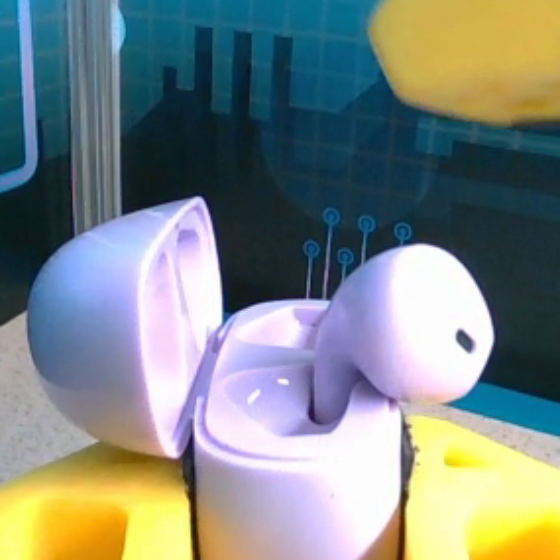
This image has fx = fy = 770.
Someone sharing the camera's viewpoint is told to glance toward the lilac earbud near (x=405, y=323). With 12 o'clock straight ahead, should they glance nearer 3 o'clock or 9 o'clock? 3 o'clock
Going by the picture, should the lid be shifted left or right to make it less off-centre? right
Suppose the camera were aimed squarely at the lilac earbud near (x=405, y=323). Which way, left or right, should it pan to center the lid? left
